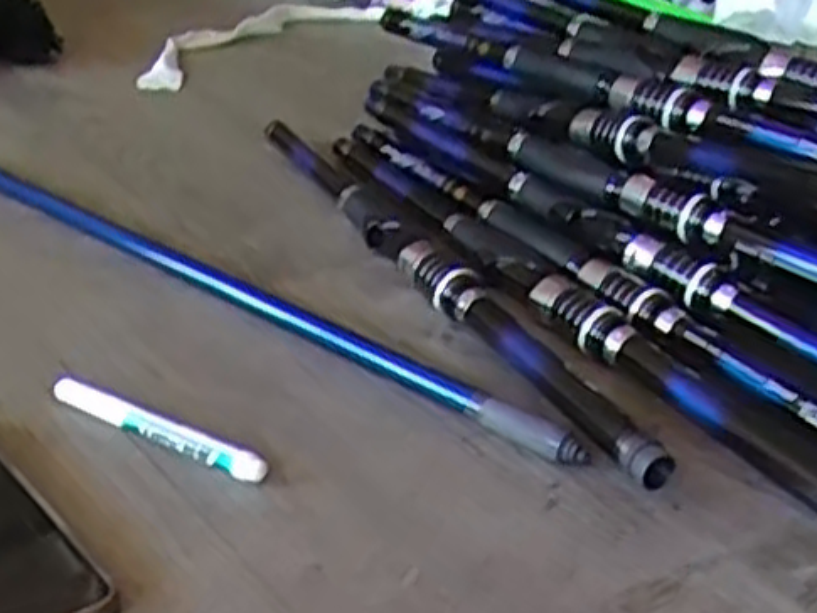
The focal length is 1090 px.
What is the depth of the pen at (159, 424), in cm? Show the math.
Edges: (55, 382), (266, 476)
Actual size parallel to the image plane: about 10.3 cm
Size in pixels = sqrt((266 - 55)^2 + (476 - 382)^2) = 231 px
Distance = focal length * actual size / size in pixels = 1090 * 10.3 / 231 = 48.6 cm
